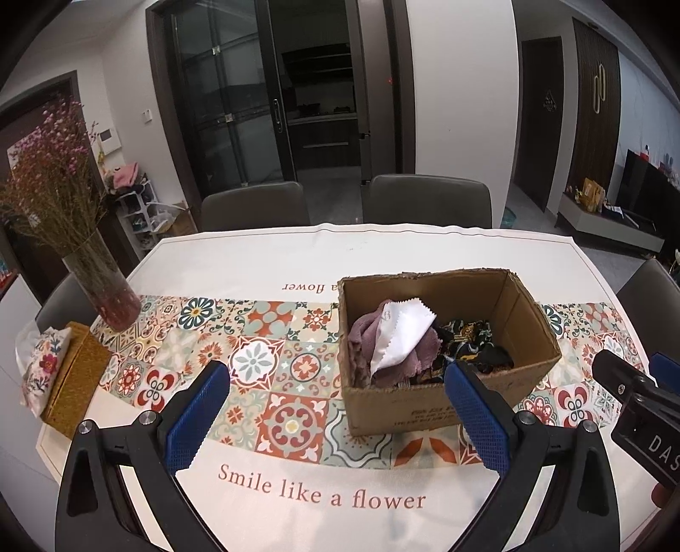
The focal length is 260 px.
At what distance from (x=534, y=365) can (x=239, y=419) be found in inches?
15.25

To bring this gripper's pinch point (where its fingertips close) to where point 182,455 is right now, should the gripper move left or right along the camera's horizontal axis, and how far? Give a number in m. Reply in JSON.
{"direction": "left", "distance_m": 0.051}

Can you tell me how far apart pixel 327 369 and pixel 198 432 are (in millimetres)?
330

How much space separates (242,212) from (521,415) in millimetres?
837

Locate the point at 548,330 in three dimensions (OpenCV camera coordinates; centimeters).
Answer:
(23.7, 4.7, 21.9)

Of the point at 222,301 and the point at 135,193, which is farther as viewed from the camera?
the point at 135,193

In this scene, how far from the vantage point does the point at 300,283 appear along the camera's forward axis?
21.76 inches

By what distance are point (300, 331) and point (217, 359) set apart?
161 millimetres

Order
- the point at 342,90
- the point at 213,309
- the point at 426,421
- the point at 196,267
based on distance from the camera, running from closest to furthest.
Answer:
1. the point at 426,421
2. the point at 213,309
3. the point at 196,267
4. the point at 342,90

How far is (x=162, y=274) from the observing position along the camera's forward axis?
25.75 inches

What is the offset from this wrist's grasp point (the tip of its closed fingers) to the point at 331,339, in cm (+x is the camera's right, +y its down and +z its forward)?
(-0.9, 5.0, 30.8)

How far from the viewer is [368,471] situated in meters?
0.27

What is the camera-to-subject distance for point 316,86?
9.165 feet

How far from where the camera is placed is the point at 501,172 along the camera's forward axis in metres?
1.20

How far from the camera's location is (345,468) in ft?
0.92

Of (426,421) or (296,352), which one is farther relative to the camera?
(296,352)

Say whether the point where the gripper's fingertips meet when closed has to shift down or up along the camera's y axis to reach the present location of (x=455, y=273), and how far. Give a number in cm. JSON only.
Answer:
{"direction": "up", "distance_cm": 5.5}

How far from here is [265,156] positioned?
4.941ft

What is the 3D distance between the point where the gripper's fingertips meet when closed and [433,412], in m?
0.18

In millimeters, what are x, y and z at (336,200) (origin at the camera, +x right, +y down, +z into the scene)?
(-2, -895, 2532)

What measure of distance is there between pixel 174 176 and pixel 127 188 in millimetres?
383

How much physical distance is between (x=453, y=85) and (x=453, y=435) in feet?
4.76

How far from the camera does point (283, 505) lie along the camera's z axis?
0.797 ft

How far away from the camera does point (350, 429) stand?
0.29m

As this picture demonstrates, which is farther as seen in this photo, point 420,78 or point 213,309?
point 420,78

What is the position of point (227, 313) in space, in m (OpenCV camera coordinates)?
(-0.227, 0.051, 0.508)

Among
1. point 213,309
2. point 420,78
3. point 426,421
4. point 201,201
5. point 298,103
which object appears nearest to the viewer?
point 426,421
